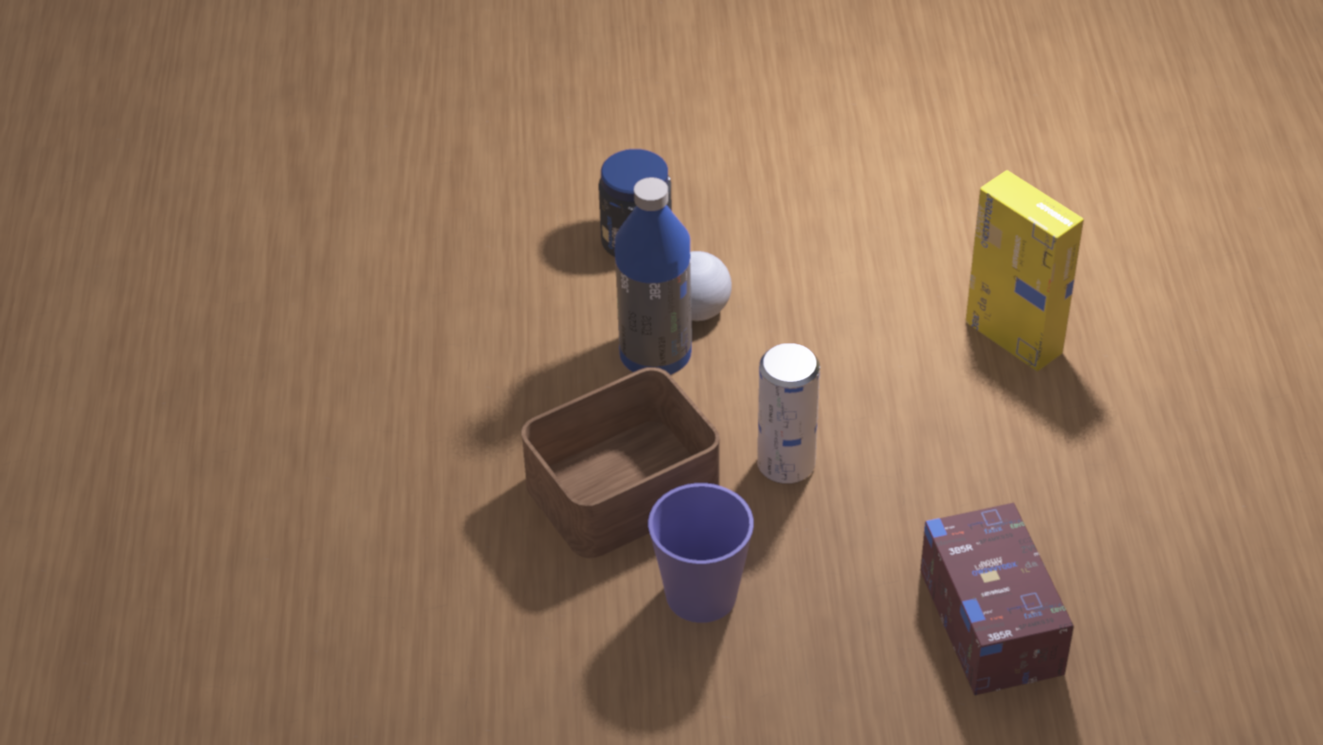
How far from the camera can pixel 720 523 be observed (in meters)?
1.944

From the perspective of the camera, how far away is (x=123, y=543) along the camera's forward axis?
2017 millimetres

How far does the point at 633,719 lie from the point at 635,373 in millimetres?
336

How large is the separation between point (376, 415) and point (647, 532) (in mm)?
294

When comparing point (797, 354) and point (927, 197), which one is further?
point (927, 197)

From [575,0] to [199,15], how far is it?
42.3 centimetres

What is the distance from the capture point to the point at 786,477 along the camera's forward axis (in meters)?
2.041

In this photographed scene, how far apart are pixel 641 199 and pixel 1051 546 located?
1.557 ft

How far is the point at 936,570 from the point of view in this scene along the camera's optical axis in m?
1.927

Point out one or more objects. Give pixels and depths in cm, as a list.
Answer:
- bin (616,459): 207.3 cm
- box (995,598): 187.0 cm

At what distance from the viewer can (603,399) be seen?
2049 millimetres

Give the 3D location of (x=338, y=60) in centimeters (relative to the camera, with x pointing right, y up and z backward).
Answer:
(-35.5, 34.4, -249.3)

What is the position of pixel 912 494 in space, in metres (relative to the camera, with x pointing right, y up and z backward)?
(0.226, -0.110, -2.040)

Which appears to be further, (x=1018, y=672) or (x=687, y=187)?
(x=687, y=187)

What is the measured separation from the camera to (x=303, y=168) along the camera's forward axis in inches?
93.20

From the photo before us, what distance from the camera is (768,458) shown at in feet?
6.663

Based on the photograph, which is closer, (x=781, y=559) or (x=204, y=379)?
(x=781, y=559)

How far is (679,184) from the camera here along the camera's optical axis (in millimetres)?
2339
